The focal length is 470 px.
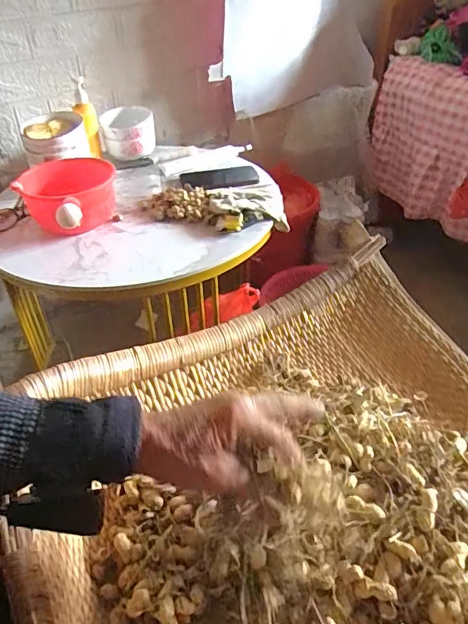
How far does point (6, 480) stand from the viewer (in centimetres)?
33.9

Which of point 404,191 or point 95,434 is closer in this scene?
point 95,434

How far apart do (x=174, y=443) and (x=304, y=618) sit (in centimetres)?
20.7

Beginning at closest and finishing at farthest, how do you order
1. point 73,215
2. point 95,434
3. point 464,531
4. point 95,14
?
point 95,434 < point 464,531 < point 73,215 < point 95,14

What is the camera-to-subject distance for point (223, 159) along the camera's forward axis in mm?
1116

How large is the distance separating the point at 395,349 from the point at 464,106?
83.6cm

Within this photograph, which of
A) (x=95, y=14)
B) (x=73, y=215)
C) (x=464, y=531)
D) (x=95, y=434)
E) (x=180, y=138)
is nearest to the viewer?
(x=95, y=434)

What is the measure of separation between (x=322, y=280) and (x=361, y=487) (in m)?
0.378

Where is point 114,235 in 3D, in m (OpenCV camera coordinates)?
(-0.216, -0.138, 0.820)

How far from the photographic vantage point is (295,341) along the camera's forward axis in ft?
2.485

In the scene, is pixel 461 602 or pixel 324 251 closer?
pixel 461 602

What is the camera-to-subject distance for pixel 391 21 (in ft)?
4.460

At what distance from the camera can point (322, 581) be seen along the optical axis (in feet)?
1.413

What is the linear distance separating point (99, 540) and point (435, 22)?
1519mm

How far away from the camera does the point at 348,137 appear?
1358mm

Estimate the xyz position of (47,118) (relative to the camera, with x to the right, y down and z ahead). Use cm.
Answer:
(-41.1, -42.4, 98.2)

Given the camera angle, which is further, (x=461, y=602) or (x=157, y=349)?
(x=157, y=349)

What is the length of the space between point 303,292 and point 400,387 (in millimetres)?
208

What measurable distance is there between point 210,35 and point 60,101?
15.07 inches

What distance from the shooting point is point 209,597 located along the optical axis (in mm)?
441

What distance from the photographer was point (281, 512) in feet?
1.144

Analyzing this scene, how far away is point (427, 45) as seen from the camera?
129.2 cm

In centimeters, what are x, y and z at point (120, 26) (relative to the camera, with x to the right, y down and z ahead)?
(-26.1, -64.6, 102.5)
